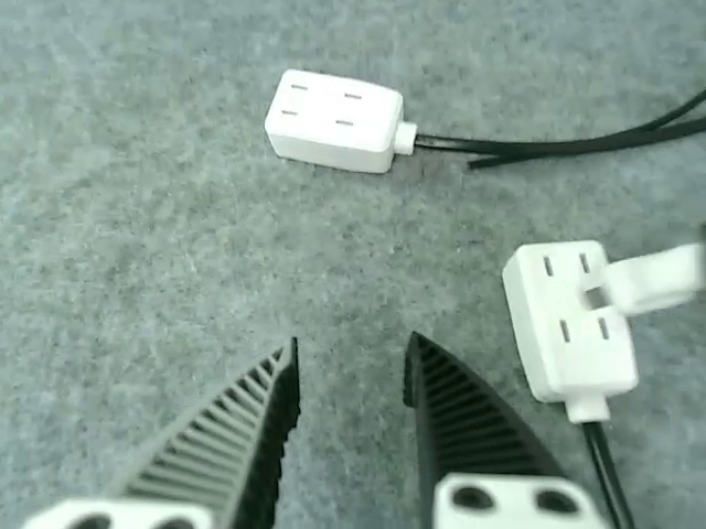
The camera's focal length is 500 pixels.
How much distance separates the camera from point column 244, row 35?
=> 23.2 centimetres
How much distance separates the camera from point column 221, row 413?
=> 9.5 centimetres
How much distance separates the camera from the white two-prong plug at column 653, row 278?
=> 12.6 centimetres
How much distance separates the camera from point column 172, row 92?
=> 22.0 centimetres
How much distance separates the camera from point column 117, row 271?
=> 18.6 centimetres
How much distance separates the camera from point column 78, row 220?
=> 19.5 centimetres
